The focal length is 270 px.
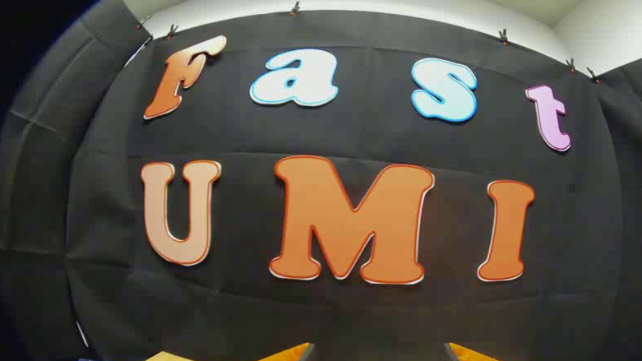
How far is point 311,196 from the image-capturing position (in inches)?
24.21

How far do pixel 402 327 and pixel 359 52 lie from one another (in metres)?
0.883

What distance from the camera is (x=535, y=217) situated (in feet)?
1.893

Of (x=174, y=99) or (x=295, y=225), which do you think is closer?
(x=295, y=225)

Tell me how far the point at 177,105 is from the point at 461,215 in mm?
906

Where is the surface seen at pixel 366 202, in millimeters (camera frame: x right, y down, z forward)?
(105, 58, 606)

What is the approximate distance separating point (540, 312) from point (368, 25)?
117.5 centimetres

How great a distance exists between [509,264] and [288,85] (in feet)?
2.770

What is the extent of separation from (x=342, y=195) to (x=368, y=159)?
0.116m

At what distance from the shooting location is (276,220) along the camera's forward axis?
2.035ft

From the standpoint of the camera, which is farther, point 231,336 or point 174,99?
point 174,99

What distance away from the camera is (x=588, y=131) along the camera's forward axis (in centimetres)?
57.0

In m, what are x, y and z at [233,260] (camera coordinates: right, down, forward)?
(-0.233, 0.218, 0.621)

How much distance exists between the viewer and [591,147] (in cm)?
55.1

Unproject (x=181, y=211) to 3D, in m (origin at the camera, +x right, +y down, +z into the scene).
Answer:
(-0.392, 0.078, 0.655)

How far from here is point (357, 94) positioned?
0.657 meters

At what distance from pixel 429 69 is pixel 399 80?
0.109 metres

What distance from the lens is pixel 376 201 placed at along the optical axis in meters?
0.605

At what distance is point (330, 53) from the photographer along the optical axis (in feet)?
2.266

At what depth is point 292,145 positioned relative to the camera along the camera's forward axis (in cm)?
64.9
